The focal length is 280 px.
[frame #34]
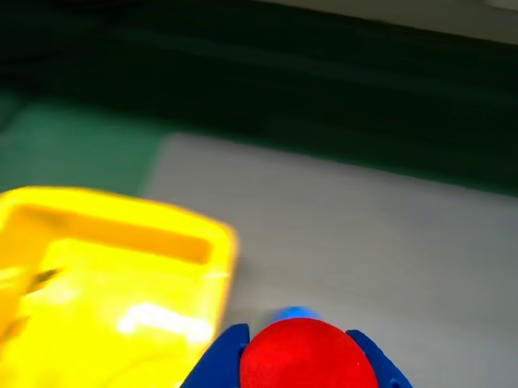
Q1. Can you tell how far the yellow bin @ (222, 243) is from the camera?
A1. 16.8 centimeters.

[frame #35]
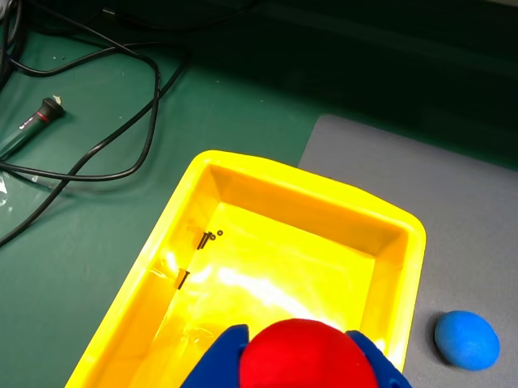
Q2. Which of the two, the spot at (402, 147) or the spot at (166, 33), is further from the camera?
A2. The spot at (166, 33).

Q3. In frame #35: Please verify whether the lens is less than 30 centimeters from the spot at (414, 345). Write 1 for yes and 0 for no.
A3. 1

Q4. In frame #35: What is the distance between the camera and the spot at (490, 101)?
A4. 25.5 centimeters.

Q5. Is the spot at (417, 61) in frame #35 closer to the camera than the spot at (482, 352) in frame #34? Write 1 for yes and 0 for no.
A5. 0

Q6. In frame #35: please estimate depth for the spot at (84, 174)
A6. 23.3 centimeters.

